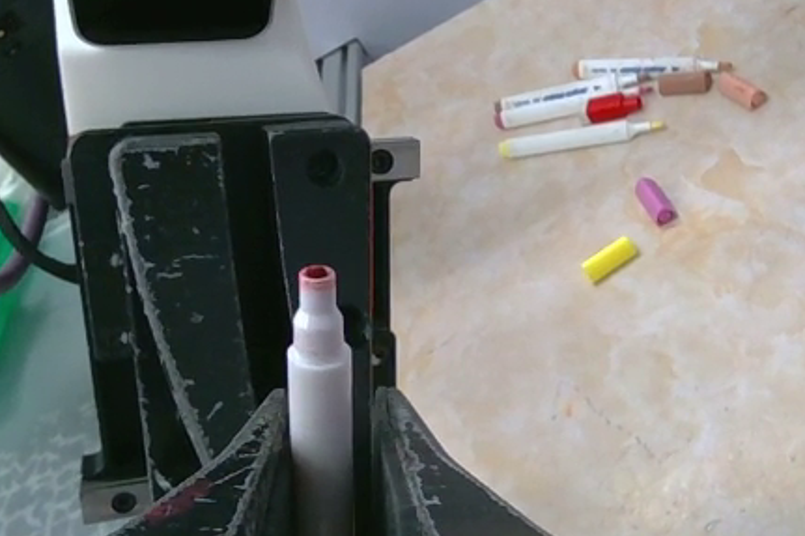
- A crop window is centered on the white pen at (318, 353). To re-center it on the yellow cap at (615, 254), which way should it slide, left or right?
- right
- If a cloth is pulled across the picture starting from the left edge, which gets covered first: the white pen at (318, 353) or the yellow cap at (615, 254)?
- the white pen
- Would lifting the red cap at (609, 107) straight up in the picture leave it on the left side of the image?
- no
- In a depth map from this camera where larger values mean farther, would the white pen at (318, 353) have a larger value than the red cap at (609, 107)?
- no
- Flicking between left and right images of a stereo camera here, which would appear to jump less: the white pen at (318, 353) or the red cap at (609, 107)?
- the red cap
